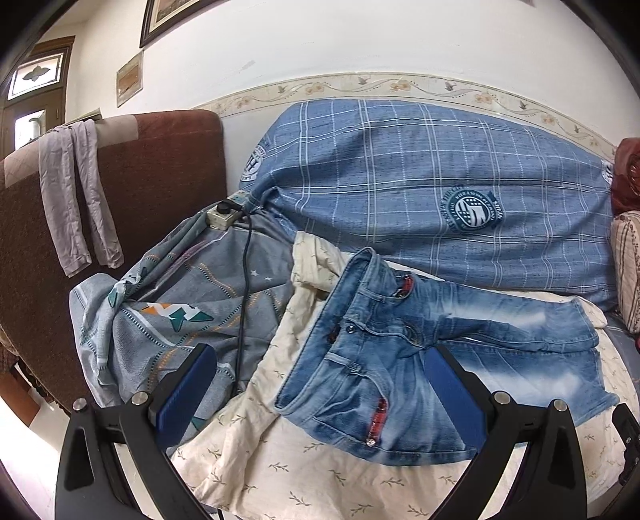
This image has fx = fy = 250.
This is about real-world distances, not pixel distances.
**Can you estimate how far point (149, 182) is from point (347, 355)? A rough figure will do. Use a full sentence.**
distance from point (347, 355) to point (149, 182) is roughly 72 cm

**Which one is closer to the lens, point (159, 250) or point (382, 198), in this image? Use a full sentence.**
Between point (159, 250) and point (382, 198), the one that comes first in depth is point (159, 250).

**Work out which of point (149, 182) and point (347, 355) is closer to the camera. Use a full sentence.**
From the camera's viewpoint, the closer of point (149, 182) and point (347, 355) is point (347, 355).

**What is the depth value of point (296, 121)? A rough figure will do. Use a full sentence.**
The distance between the lens and point (296, 121) is 56 cm.

